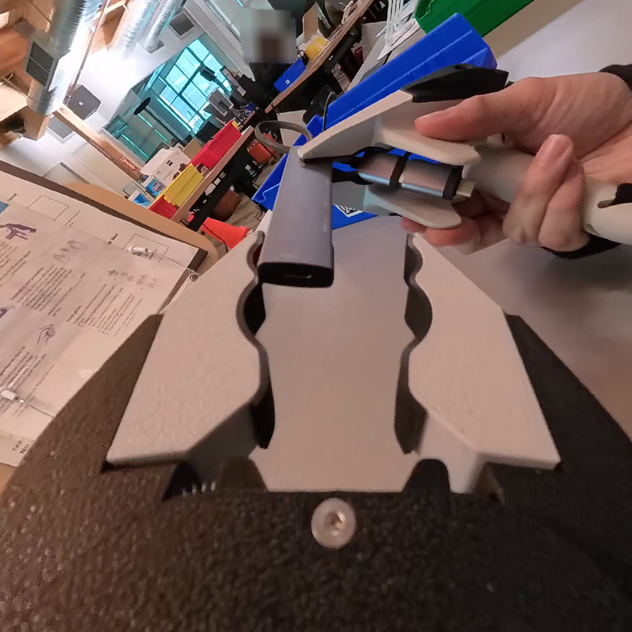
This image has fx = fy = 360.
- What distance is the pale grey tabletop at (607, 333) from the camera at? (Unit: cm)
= 18.9
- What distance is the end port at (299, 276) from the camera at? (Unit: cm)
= 11.7
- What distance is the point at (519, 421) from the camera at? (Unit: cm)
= 6.8
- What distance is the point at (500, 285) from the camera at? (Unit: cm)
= 25.6
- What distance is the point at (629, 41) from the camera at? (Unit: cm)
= 29.9
